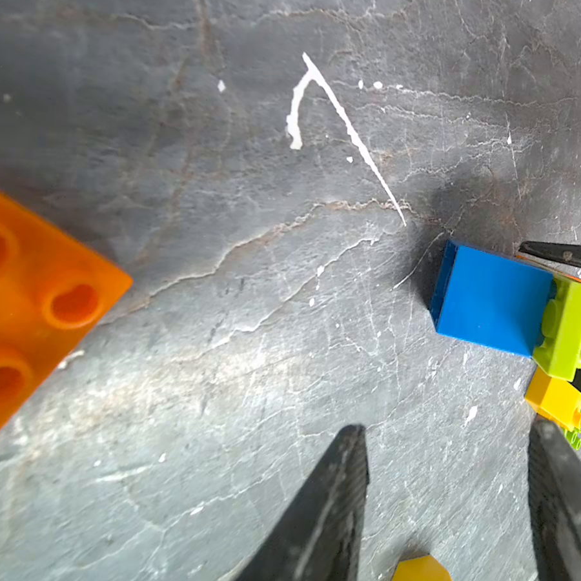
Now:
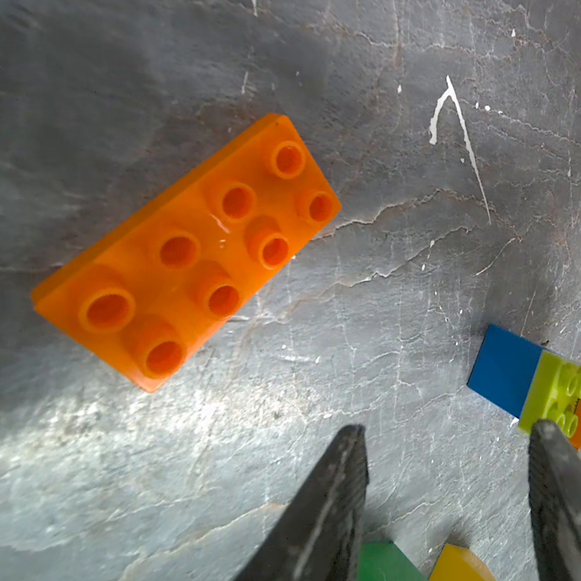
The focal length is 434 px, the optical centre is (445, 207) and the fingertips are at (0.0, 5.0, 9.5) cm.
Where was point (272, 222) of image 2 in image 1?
out of view
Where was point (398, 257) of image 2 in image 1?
[269, 302]
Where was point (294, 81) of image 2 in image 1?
[2, 111]
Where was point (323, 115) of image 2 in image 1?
[82, 150]
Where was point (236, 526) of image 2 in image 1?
out of view
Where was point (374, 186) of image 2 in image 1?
[206, 226]
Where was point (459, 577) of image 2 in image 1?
out of view
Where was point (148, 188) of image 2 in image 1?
out of view
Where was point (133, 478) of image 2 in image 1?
out of view
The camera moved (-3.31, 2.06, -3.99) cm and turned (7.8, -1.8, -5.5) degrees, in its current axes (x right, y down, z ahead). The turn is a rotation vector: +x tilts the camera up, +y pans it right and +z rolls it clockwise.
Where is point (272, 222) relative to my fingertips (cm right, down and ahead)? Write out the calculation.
Match in image 1: out of view, so can't triangulate
Depth ≈ 11.5 cm
Right of the camera = (x − centre x) × depth / focal length = (272 − 445) × 11.5 / 434 = -4.6 cm
Down from the camera = (y − centre y) × depth / focal length = (222 − 207) × 11.5 / 434 = 0.4 cm
Offset = (right, down, depth) − fingertips = (-4.6, 0.4, 11.5) − (0.0, 5.0, 9.5) = (-4.6, -4.6, 2.0) cm
If I closed now, would that point be between the fingertips? no
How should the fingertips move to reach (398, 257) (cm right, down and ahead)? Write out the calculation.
Match in image 1: (269, 302)
Lens distortion: small
Corrected for the turn = (269, 302) rotated by (-7.8, 1.8, 5.5) degrees = (267, 347)
Shift in x = 267 − 398 = -131 px
Pixels from centre = 267 − 445 = -178 px
Depth = (focal length × move right − pixels from centre × move ahead) / shift = (434 × (-3.31) − (-178) × (-3.99)) / (-131) = (-1436.54 − 710.22) / (-131) = -2146.76 / (-131) = 16.4 cm
Right of the camera = (x − centre x) × depth / focal length = (398 − 445) × 16.4 / 434 = -1.8 cm
Down from the camera = (y − centre y) × depth / focal length = (257 − 207) × 16.4 / 434 = 1.9 cm
Offset = (right, down, depth) − fingertips = (-1.8, 1.9, 16.4) − (0.0, 5.0, 9.5) = (-1.8, -3.1, 6.9) cm
If I closed now, would that point be between the fingertips? no
